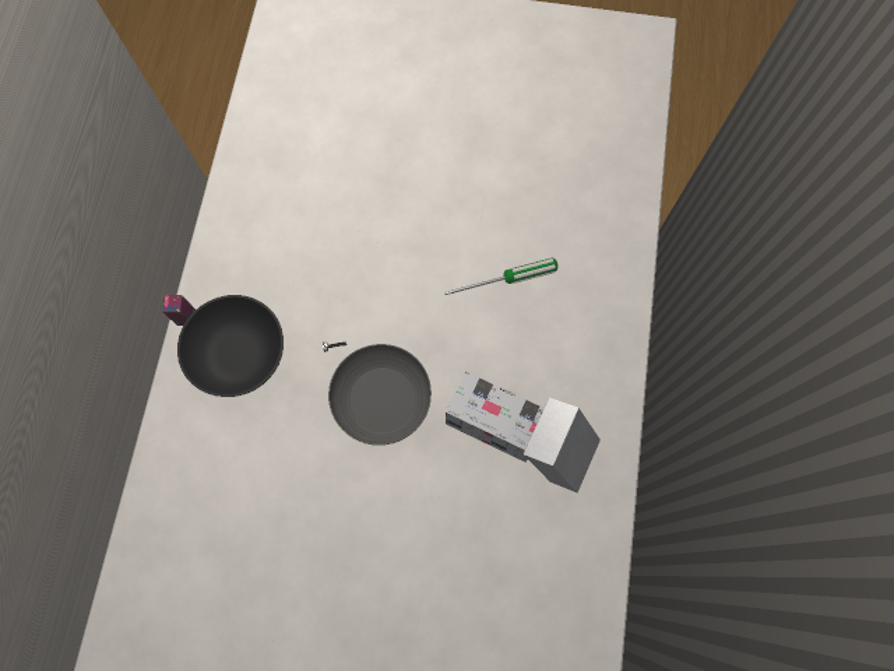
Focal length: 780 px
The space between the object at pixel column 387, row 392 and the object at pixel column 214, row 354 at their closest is 62 millimetres.
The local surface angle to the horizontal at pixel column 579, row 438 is 65 deg.
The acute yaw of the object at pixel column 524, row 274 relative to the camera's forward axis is 75 deg.
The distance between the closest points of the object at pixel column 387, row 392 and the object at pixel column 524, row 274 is 90 millimetres.
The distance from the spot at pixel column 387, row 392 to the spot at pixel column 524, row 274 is 214 millimetres.
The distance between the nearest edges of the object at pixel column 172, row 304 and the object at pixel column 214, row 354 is 5 millimetres.
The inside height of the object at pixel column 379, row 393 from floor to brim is 31 millimetres.
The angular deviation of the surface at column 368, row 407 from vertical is 90 deg.
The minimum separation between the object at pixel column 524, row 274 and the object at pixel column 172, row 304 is 300 millimetres.
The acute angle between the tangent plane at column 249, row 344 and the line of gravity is 90 deg.
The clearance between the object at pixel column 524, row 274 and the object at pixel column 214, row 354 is 195 millimetres.
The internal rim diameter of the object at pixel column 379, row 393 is 112 millimetres.
